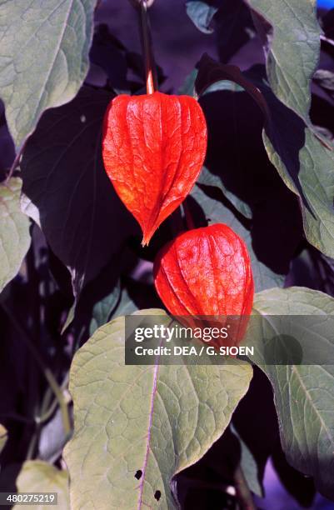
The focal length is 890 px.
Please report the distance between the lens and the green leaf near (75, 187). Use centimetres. 38.0 centimetres
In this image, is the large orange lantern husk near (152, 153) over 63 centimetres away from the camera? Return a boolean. false
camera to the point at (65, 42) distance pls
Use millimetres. 308 millimetres
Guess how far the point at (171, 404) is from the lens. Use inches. 13.8 inches
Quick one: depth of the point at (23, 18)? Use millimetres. 323 millimetres
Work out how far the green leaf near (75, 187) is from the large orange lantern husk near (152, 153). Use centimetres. 6.7 centimetres
